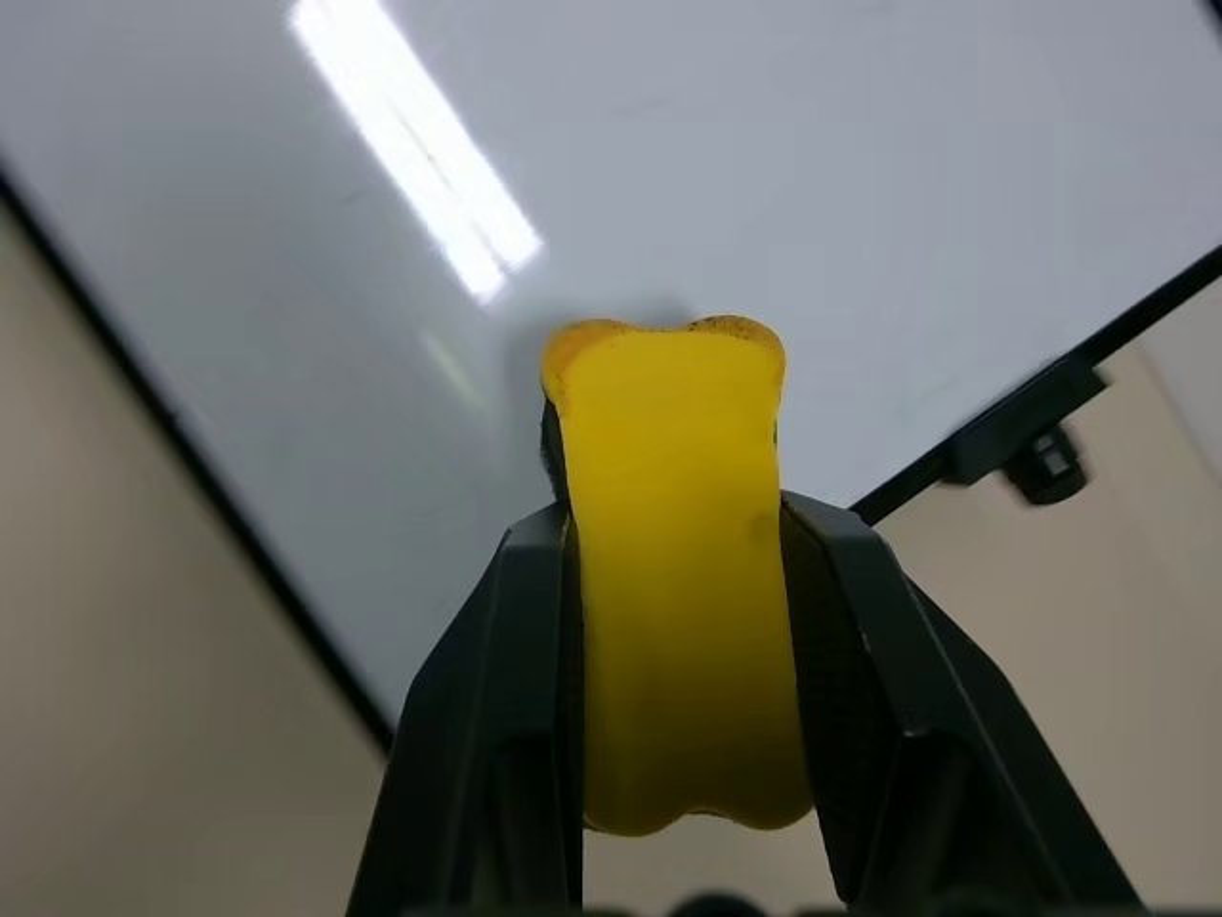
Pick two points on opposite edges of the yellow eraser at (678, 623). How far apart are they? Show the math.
True size ≈ 5.7 cm
Endpoints: (661, 329), (690, 813)
Apparent size = √((690 − 661)² + (813 − 329)²) = 485 px
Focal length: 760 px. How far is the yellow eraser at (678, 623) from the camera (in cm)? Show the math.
Depth = focal length × true size ÷ apparent size = 760 × 5.7 ÷ 485 = 8.9 cm
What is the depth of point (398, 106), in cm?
11.1
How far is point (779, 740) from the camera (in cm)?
8.4
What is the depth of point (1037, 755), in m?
0.062
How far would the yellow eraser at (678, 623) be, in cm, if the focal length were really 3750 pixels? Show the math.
Depth = focal length × true size ÷ apparent size = 3750 × 5.7 ÷ 485 = 44.1 cm
